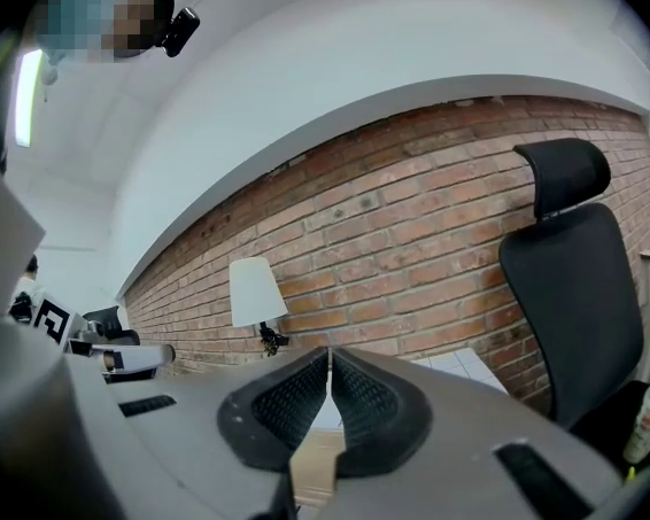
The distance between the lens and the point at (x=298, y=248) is 548 mm.
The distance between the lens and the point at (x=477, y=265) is 363 mm.
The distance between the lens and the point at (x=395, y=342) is 429 mm.
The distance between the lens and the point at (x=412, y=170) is 431 mm.
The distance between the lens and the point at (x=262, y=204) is 611 mm.
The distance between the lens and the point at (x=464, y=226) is 380 mm.
